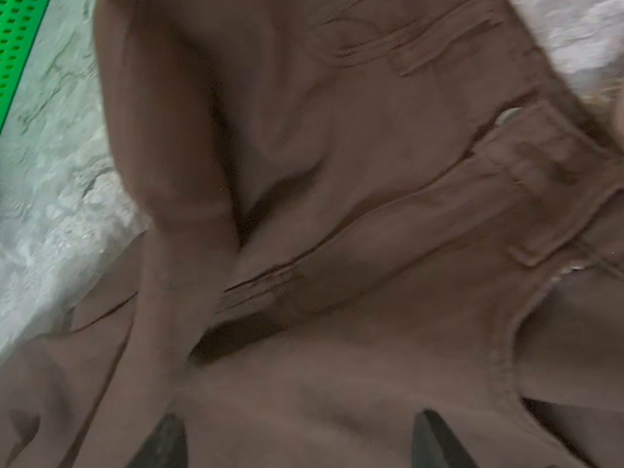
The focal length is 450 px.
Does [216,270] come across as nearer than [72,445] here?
Yes

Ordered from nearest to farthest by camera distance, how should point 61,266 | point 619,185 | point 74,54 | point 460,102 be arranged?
point 619,185, point 460,102, point 74,54, point 61,266

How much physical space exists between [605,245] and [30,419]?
1.252 feet

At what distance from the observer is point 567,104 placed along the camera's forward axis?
18.9cm

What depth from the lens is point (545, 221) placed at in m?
0.192

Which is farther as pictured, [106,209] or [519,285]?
[106,209]

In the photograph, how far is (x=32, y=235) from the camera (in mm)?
347

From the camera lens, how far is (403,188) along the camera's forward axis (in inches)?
8.95

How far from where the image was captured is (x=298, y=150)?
0.247m

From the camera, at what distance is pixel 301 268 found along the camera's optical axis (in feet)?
0.836

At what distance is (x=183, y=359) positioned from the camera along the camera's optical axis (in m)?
0.252

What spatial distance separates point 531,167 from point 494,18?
6.7 cm

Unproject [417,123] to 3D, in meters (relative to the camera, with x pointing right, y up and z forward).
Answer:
(0.052, 0.053, 0.221)

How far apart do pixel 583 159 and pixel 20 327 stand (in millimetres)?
404

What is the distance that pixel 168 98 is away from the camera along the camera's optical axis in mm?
197

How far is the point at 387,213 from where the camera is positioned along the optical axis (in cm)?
23.1

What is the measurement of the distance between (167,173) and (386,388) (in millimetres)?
132

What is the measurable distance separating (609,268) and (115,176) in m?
0.289

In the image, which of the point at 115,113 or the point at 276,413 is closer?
the point at 115,113

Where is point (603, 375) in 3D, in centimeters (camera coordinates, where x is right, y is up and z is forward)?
(10.1, -4.5, 16.4)

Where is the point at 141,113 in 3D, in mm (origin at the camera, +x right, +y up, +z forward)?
(-75, 50, 187)

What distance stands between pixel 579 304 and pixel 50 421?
0.333m

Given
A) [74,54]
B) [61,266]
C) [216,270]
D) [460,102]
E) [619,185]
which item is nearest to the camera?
[619,185]
